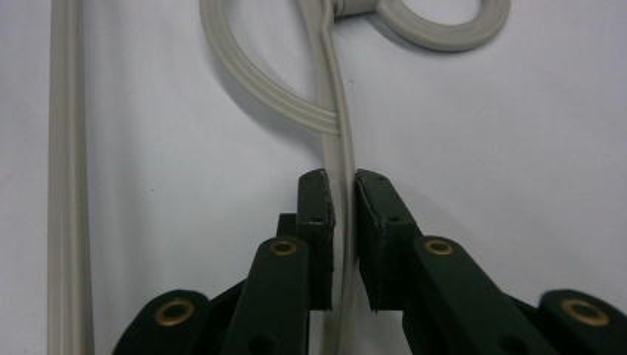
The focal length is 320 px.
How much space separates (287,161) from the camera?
98mm

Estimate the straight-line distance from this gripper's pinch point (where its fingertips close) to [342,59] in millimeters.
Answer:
58

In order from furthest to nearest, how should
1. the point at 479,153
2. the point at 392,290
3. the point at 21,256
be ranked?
the point at 479,153
the point at 21,256
the point at 392,290

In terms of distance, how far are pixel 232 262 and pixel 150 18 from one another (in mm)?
115

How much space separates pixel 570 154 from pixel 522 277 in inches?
2.01

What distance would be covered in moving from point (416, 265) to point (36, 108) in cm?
13.5

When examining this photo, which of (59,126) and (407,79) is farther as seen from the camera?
(407,79)

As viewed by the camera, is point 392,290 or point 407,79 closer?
point 392,290

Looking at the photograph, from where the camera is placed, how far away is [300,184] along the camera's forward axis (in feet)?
0.281

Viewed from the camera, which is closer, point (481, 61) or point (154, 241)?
point (154, 241)

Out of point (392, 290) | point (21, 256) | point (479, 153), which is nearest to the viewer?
point (392, 290)

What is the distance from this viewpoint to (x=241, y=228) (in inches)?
3.61

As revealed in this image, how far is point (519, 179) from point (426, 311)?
7.9 centimetres

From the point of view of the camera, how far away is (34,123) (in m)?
0.107

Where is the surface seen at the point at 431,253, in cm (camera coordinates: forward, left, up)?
(6.4, -2.3, -1.5)

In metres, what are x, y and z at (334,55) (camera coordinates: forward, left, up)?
(0.106, -0.007, 0.040)

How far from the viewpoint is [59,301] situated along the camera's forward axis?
83mm

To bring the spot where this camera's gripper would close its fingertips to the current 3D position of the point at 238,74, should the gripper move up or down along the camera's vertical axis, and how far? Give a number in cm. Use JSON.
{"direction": "up", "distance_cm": 3.9}

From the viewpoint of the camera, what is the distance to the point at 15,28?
0.136 metres

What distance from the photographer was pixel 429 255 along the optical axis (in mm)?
63

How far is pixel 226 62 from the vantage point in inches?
4.06

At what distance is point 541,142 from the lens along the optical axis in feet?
0.391

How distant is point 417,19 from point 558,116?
2.63 inches

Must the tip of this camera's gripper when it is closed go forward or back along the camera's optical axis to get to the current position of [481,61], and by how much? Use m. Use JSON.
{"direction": "forward", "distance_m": 0.019}

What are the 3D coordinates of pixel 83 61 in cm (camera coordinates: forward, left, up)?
(13.0, 9.3, 4.7)

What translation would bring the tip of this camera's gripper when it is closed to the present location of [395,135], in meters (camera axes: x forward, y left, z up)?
(0.008, -0.022, 0.022)

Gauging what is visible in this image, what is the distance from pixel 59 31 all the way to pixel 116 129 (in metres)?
0.047
